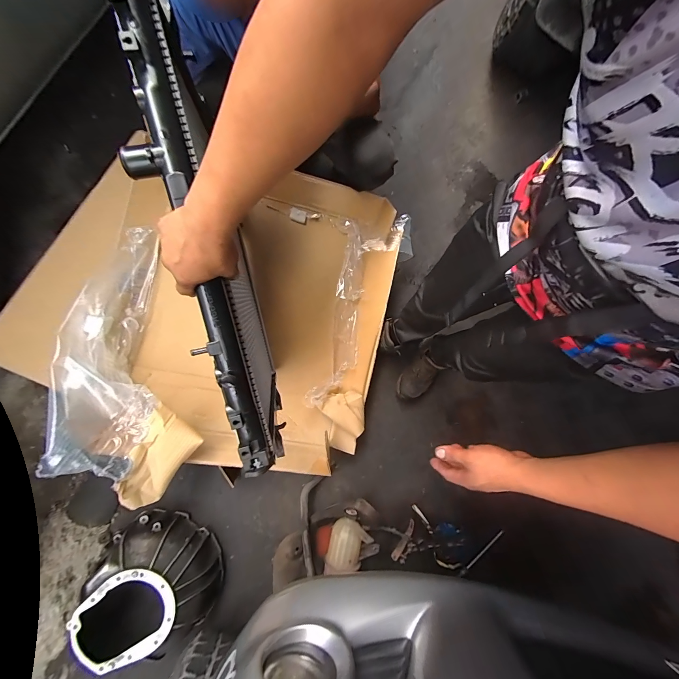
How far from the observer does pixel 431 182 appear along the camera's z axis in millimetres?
1365

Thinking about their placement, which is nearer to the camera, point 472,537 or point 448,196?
point 472,537

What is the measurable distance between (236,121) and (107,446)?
34.83 inches

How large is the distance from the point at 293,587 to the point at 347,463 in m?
0.61

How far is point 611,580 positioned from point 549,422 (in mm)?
826

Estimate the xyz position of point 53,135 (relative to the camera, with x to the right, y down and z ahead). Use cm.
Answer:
(-107.8, -76.7, 113.8)

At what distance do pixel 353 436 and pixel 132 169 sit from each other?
92.4 centimetres

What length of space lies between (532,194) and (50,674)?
1.77m

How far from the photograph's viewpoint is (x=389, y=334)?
1.05 metres

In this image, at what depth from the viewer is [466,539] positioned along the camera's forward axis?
1139 millimetres

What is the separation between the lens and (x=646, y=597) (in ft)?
4.25

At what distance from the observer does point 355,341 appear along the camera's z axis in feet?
3.62

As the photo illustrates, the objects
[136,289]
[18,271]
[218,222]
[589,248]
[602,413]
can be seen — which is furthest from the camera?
[602,413]

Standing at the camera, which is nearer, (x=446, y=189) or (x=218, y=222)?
(x=218, y=222)

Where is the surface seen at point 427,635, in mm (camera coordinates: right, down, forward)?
(144, 486, 495)

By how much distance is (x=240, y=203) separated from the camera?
301 mm

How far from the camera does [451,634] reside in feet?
1.65

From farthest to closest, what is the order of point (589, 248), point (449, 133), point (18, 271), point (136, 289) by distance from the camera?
point (449, 133) → point (18, 271) → point (136, 289) → point (589, 248)

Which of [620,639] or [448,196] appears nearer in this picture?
[620,639]

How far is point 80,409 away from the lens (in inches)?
31.77

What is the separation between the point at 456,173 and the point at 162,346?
1.42 meters

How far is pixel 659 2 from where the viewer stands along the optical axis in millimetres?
144

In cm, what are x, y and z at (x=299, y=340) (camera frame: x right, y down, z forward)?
(-14.6, 0.4, 110.2)
